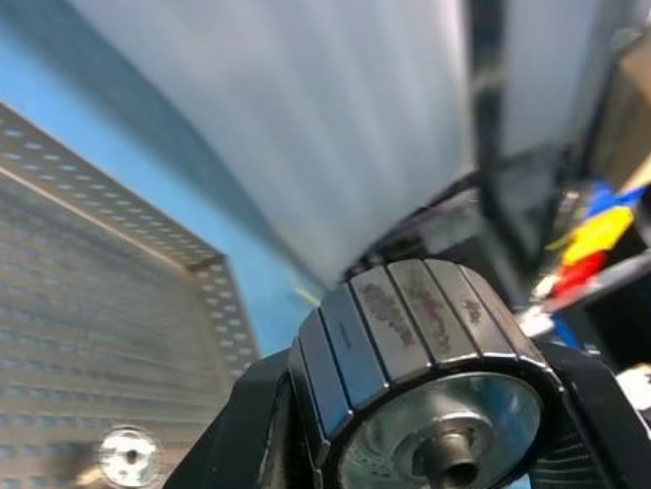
The distance between the camera and the spot at (322, 483) comes out to 3.0 inches.
The camera is separated from the spot at (595, 385) by 2.9 inches.
Measured from the camera, the farther of the spot at (102, 472) and the spot at (585, 359) is the spot at (102, 472).
The distance between the camera and the metal rollers at (421, 395) comes out to 2.9 inches.
The camera's distance to the spot at (505, 150) is greater than its distance to the spot at (431, 39) by 5.9 inches.
The camera sees the spot at (193, 460) at a depth of 2.7 inches.
